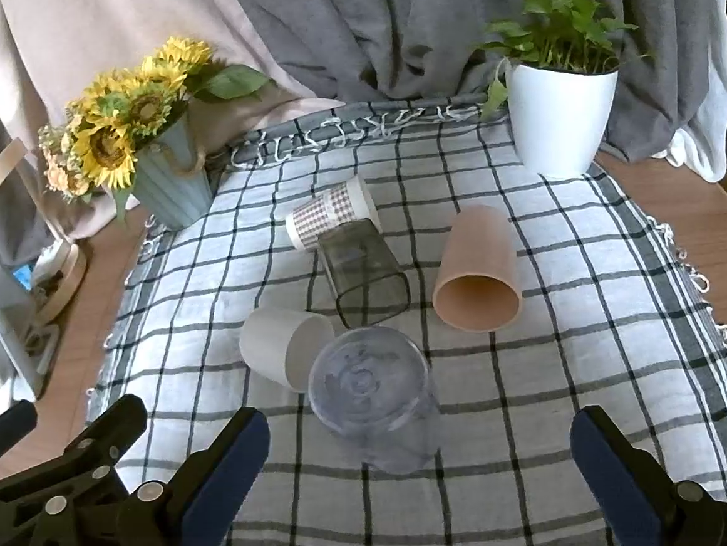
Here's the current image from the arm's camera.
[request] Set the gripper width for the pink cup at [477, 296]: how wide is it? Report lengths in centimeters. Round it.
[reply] About 7 cm
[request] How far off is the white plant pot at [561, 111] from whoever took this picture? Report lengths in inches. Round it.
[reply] About 15 in
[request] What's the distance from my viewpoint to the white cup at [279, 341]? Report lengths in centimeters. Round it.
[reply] About 29 cm
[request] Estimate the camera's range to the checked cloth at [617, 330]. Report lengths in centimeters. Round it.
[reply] About 33 cm
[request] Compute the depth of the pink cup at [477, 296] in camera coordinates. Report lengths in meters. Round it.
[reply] About 0.36 m
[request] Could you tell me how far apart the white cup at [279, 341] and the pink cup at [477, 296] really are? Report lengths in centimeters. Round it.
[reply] About 18 cm
